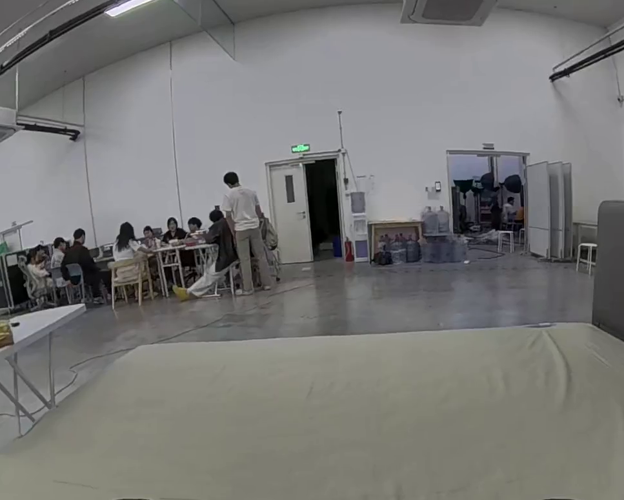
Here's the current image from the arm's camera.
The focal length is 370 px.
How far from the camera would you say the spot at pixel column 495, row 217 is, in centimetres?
~681.7 cm.
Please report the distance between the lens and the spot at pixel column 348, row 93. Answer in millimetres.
~6550 mm.
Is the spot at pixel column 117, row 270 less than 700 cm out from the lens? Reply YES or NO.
YES.
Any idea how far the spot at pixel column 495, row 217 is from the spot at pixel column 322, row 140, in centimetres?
~367.8 cm.
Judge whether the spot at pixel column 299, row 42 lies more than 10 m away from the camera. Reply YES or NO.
NO.
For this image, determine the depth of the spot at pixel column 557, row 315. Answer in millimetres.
~2899 mm.
